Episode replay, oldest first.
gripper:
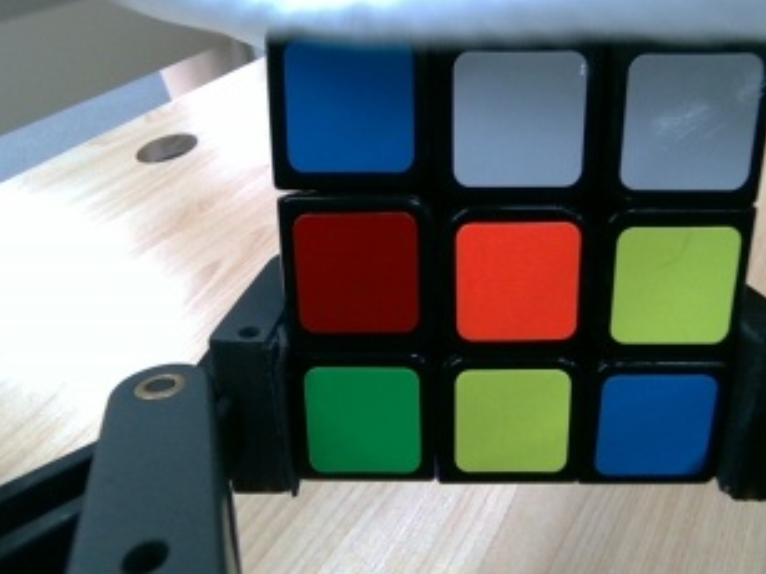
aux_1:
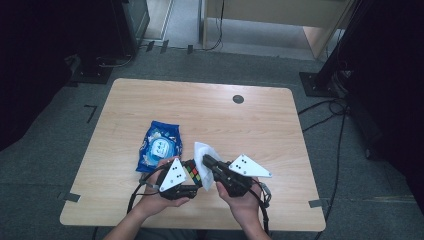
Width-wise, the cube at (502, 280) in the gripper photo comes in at 0.017 m.
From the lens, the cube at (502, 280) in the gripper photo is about 0.073 m away.
